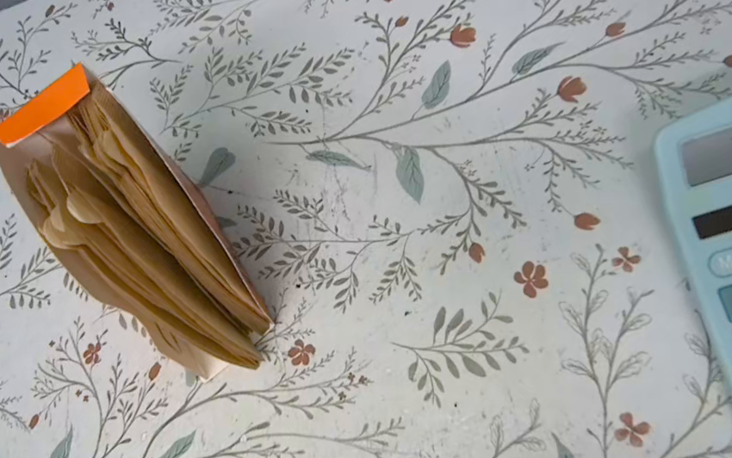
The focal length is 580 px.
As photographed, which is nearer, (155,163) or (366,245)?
(155,163)

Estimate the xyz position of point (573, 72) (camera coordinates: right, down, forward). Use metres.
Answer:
(0.116, -0.081, 0.327)

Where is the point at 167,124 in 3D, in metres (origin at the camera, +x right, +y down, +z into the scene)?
(-0.137, -0.067, 0.403)

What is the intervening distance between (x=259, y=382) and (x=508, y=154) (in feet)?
0.59

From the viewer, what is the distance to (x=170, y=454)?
1.036ft

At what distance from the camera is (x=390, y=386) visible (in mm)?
294

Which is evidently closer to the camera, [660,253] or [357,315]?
[660,253]

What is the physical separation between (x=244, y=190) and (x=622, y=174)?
0.22 meters

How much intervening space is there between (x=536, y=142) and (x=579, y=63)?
0.168 ft

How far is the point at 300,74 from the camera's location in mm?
384

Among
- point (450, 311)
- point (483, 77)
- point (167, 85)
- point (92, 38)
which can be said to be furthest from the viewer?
point (92, 38)

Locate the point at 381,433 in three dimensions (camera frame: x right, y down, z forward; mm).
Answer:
(8, 96, 287)

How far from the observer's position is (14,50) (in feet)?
1.57

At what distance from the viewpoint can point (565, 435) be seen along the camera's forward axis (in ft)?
0.86

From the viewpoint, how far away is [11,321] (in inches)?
15.06

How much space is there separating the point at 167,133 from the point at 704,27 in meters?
0.33

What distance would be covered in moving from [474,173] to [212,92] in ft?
0.63

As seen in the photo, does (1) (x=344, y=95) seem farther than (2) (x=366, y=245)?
Yes

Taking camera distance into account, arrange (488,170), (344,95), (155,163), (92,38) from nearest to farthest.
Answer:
1. (155,163)
2. (488,170)
3. (344,95)
4. (92,38)

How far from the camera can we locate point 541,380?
275mm

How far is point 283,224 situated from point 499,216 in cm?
12.5

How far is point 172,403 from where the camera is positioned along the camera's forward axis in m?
0.33

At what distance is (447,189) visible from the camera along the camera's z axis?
0.32 meters
